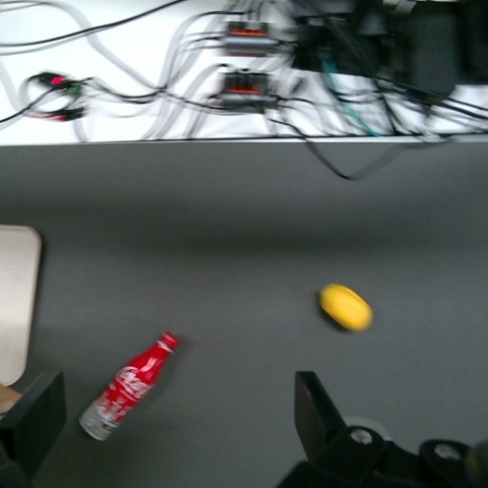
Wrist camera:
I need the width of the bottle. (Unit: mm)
roughly 52 mm
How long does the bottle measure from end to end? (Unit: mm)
roughly 198 mm
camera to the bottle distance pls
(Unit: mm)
roughly 597 mm
